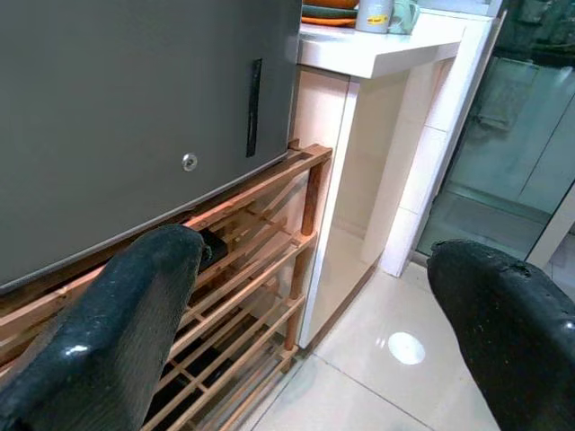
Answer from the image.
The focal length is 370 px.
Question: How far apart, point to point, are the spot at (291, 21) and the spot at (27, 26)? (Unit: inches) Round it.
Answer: 11

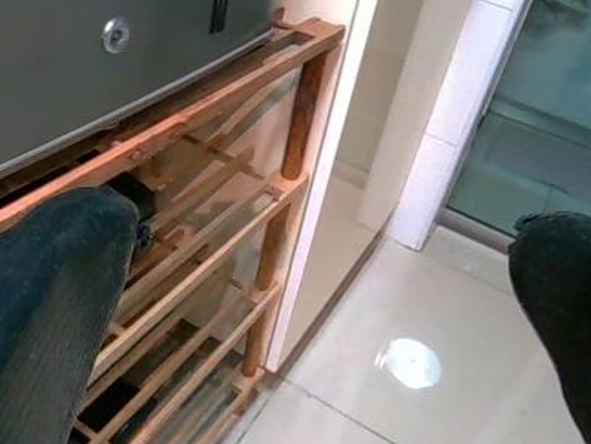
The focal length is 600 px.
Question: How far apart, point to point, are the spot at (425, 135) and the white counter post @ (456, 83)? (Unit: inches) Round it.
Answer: 4

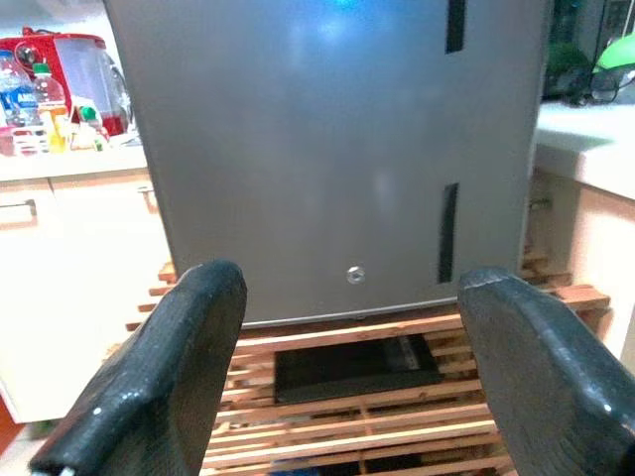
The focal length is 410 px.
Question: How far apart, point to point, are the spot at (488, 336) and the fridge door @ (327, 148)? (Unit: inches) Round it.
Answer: 13

